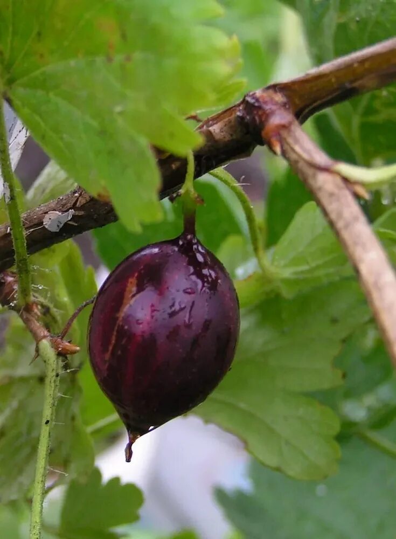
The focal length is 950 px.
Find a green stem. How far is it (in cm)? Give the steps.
Position in the image: (249, 219)
Opposite edges: (221, 168), (272, 278)
Span in pixels = √((272 − 221)² + (278 − 168)²) = 121 px
Real span ≈ 1.3 cm
Depth = focal length × real span / span in pixels = 950 × 1.3 / 121 = 10.2 cm
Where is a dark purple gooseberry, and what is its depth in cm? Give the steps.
Position in the image: (162, 331)
Opposite edges: (127, 461), (192, 234)
Span in pixels = √((192 − 127)² + (461 − 234)²) = 236 px
Real span ≈ 2.2 cm
Depth = focal length × real span / span in pixels = 950 × 2.2 / 236 = 8.9 cm
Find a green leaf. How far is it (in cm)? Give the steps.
Position in the image: (286, 374)
Opposite edges: (264, 462), (315, 289)
Span in pixels = √((315 − 264)² + (462 − 289)²) = 180 px
Real span ≈ 2.3 cm
Depth = focal length × real span / span in pixels = 950 × 2.3 / 180 = 12.1 cm
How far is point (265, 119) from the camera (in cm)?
8.0
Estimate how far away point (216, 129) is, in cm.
8.7
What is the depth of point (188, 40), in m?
0.08
